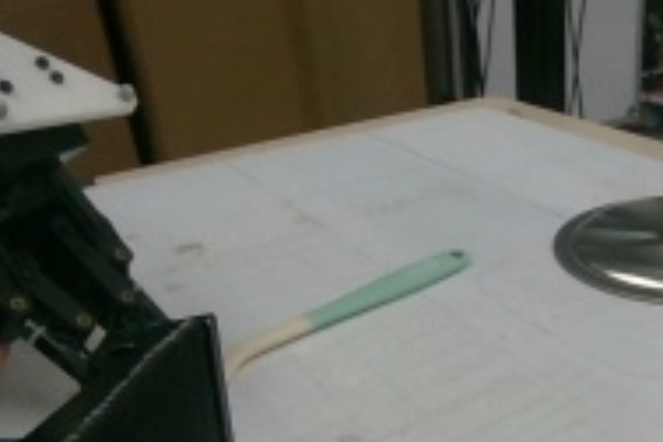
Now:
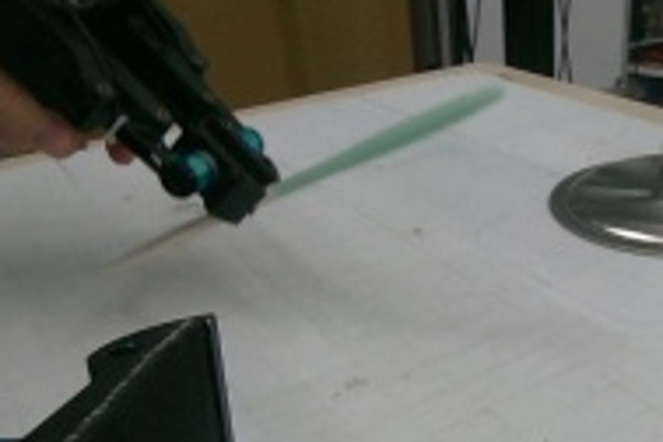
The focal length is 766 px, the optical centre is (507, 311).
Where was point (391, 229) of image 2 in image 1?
[392, 273]
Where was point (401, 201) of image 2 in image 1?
[404, 243]
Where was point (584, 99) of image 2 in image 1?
[592, 136]
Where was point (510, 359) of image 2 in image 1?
[508, 415]
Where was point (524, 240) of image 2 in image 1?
[527, 285]
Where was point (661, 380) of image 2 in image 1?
out of view
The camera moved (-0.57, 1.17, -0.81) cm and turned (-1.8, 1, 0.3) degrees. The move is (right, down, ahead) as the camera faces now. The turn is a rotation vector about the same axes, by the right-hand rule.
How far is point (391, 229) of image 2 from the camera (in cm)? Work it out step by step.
In image 1: (392, 273)
Lens distortion: small
Without the rotation = (392, 273) rotated by (1.8, -1, -0.3) degrees = (378, 249)
Disparity in y = 249 - 229 = 20 px
Pixels from centre = 249 - 311 = -62 px
Depth = (focal length · move down - pixels from centre · move ahead) / disparity = (766 · 1.17 - (-62) · (-0.81)) / 20 = (896.22 - 50.22) / 20 = 846 / 20 = 42.3 cm
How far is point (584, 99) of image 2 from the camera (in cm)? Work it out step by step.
In image 1: (592, 136)
Lens distortion: small
Without the rotation = (592, 136) rotated by (1.8, -1, -0.3) degrees = (578, 110)
Disparity in y = 110 - 99 = 11 px
Pixels from centre = 110 - 311 = -201 px
Depth = (focal length · move down - pixels from centre · move ahead) / disparity = (766 · 1.17 - (-201) · (-0.81)) / 11 = (896.22 - 162.81) / 11 = 733.41 / 11 = 66.7 cm
